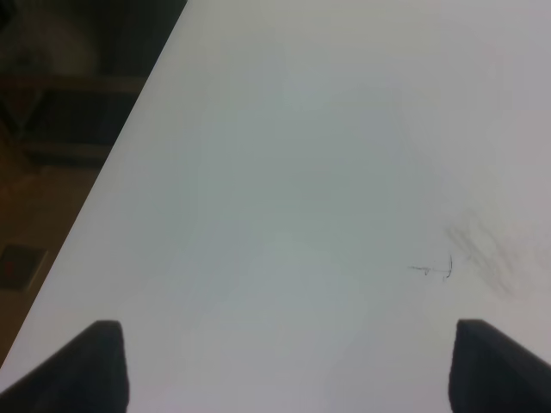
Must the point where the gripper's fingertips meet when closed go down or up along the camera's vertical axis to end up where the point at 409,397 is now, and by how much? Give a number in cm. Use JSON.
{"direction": "down", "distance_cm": 9.1}

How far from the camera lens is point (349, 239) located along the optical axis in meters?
0.411

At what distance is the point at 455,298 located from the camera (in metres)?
0.376

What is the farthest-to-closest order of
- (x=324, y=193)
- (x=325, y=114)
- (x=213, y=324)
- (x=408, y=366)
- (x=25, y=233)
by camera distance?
(x=25, y=233)
(x=325, y=114)
(x=324, y=193)
(x=213, y=324)
(x=408, y=366)

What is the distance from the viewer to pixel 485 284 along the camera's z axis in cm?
38.1

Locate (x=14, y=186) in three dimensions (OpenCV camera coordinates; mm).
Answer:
(-799, -72, 1583)

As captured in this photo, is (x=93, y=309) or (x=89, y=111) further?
(x=89, y=111)

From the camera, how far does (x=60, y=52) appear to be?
5.771 feet

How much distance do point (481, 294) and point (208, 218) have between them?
21.8 centimetres

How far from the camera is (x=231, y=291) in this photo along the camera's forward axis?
393mm

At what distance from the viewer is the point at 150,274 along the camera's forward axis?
407mm

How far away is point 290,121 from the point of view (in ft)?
1.606

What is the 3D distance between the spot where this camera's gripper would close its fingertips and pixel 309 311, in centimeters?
26.0

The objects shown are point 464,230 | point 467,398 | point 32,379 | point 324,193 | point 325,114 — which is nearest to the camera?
point 32,379

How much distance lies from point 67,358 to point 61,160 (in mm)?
1663

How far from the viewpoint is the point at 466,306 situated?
1.222 ft

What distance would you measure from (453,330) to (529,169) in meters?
0.163

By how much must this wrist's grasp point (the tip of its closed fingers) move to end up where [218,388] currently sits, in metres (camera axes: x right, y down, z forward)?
(-0.045, 0.090, 0.229)

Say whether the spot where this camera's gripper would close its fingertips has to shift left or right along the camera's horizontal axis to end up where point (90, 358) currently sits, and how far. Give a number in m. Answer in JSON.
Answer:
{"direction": "left", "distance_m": 0.039}

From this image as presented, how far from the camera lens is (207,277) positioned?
15.80 inches

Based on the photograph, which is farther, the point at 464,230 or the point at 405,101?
the point at 405,101

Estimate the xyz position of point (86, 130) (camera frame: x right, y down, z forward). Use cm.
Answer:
(-62.1, -25.6, 168.4)

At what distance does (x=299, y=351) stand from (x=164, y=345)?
0.314 ft

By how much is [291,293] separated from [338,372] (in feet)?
0.219

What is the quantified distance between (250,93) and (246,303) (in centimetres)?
22.6

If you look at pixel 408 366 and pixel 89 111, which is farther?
pixel 89 111

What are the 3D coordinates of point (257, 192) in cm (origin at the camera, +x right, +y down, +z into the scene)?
(-1.9, -1.5, 44.5)
